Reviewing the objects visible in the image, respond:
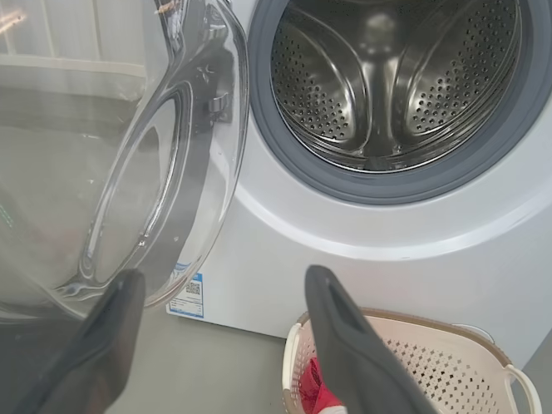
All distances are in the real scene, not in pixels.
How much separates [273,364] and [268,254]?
195 millimetres

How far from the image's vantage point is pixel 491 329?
2.026 feet

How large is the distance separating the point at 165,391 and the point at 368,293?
0.346 m

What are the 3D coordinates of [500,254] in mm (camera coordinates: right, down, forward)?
(285, 62, 554)

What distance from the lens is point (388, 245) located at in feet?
1.941

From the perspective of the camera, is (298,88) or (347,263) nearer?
(347,263)

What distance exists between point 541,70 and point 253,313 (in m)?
0.508

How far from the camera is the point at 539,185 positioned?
0.519 metres

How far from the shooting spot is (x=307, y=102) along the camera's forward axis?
0.865m

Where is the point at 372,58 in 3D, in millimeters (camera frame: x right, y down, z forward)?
(182, -282, 803)

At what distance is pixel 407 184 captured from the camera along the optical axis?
546 millimetres

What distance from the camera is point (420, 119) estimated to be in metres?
0.825

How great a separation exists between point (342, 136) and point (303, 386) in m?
0.531

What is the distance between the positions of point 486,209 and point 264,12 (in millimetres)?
365

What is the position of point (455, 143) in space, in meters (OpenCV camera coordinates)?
(0.229, -0.081, 0.552)

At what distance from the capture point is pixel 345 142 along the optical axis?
0.894 m

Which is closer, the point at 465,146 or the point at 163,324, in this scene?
the point at 465,146

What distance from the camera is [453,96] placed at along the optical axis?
786 millimetres

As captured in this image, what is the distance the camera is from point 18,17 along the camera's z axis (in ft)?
0.685

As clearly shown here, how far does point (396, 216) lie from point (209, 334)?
378 millimetres
